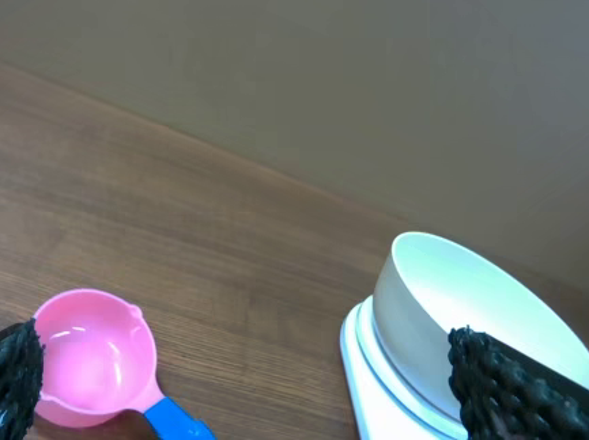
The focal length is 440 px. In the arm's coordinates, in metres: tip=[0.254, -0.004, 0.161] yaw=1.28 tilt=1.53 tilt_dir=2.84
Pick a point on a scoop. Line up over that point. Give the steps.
Scoop: at (90, 326)
Going straight down, the gripper lands: below the image
Offset right in the image ≈ -0.046 m
Offset up in the image ≈ 0.131 m
Image right, in the arm's axes = (cos(yaw), sin(yaw)) = (cos(1.28), sin(1.28)) = (0.287, 0.958)
Image up, in the arm's axes = (-sin(yaw), cos(yaw)) = (-0.958, 0.287)
Move = offset right × image right + offset up × image up = -0.046 × (0.287, 0.958) + 0.131 × (-0.958, 0.287) = (-0.139, -0.006) m
Goal = tip + move = (0.254, -0.004) + (-0.139, -0.006) = (0.115, -0.010) m
Distance to move = √((-0.139)² + (-0.006)²) = 0.139 m
Lined up to begin with (within 0.02 m)? 0.139 ≥ 0.02, so no
